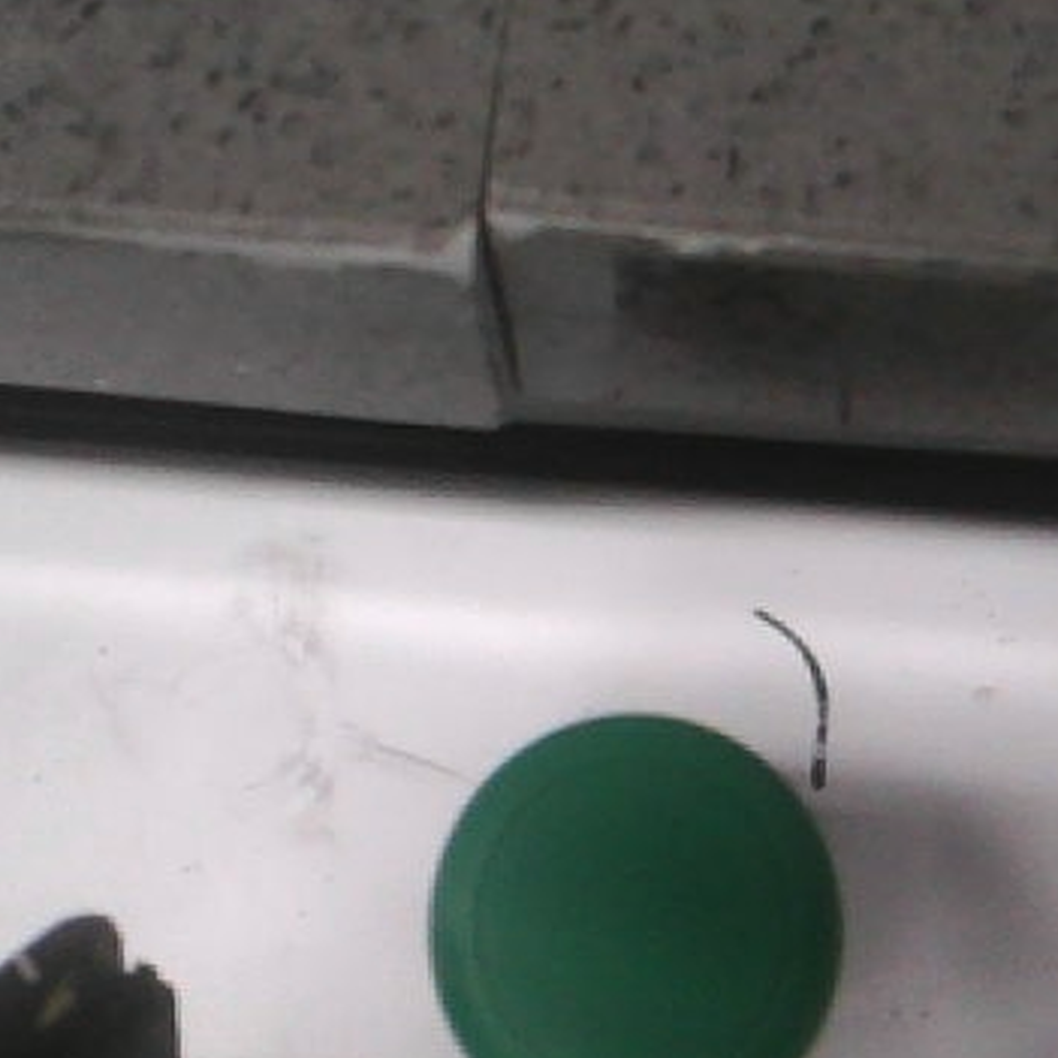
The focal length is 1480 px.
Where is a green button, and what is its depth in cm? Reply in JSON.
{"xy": [634, 914], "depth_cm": 13.5}
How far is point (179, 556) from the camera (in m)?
0.22
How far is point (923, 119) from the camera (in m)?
0.13
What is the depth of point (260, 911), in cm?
20.7
